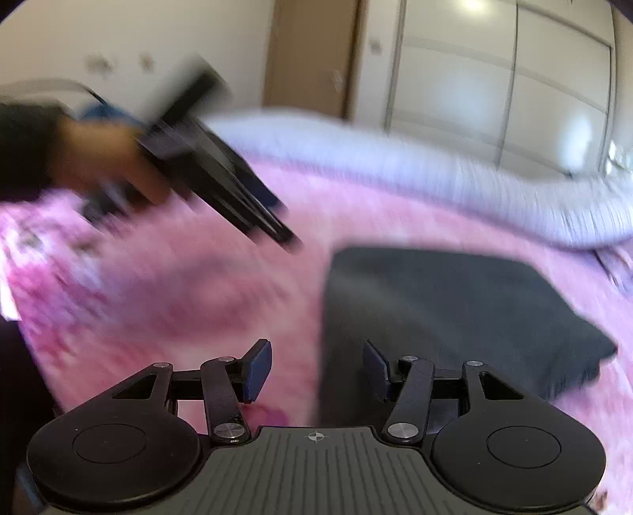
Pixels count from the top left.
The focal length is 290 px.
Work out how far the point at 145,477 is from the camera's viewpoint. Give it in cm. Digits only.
3.8
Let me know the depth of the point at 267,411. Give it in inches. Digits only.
7.3
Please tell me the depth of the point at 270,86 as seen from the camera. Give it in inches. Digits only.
81.5
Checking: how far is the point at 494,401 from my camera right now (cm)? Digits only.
6.2
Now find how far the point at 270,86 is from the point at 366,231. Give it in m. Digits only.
2.209
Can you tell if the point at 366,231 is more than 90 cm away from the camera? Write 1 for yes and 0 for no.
0
